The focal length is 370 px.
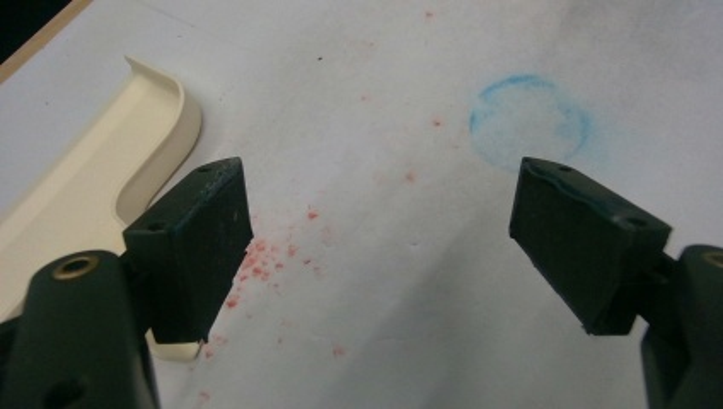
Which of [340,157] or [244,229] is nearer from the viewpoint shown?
[244,229]

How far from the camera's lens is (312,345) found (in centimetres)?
14.0

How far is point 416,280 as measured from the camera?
5.47 inches

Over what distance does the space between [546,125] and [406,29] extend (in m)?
0.093

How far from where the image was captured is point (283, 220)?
0.168 metres

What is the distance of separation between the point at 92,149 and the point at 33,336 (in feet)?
0.731

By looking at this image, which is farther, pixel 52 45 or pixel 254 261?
pixel 52 45

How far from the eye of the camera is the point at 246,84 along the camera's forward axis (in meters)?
0.218

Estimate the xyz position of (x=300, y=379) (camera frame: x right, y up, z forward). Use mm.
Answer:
(-22, -64, 136)

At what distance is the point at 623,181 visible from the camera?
132 millimetres

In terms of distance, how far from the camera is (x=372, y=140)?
6.80 inches

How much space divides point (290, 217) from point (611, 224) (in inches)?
4.94

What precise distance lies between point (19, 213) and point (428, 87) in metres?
0.254

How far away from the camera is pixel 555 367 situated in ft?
0.376

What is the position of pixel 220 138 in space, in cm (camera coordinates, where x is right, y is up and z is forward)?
(-7.8, 3.7, 20.4)

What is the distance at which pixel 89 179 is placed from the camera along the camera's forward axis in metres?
0.222

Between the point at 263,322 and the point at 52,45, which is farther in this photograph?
the point at 52,45
